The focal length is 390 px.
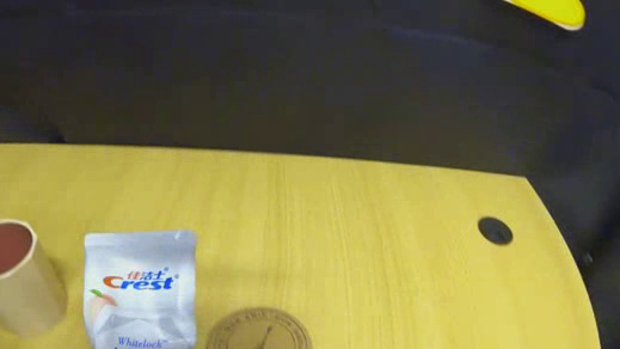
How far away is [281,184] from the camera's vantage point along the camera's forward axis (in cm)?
51.8

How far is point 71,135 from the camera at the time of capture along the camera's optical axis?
1.612 feet

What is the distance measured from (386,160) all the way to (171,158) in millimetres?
323

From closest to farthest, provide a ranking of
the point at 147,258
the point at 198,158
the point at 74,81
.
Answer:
the point at 147,258, the point at 74,81, the point at 198,158

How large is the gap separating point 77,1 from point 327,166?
1.345 feet

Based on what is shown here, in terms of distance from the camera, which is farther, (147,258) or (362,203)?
(362,203)

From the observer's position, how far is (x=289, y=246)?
1.385ft

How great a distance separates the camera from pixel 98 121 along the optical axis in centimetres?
48.3

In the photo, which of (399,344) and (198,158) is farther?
(198,158)

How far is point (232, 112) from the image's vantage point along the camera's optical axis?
0.50 metres

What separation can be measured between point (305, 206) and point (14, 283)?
347 mm

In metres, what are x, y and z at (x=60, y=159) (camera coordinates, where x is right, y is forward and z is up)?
(-0.378, 0.500, 0.032)

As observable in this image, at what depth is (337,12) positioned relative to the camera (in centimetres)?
40.3

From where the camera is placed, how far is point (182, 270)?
0.422 feet

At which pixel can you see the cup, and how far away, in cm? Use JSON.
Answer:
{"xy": [11, 277], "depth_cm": 21.1}

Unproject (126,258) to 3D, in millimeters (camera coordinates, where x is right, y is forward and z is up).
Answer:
(-65, 124, -35)

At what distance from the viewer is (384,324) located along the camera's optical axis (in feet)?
1.14

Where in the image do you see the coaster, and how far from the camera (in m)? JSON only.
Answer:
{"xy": [258, 346], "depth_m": 0.307}

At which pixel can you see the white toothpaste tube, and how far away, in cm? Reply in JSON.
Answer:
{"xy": [139, 323], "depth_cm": 11.4}

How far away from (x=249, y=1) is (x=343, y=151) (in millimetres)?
271
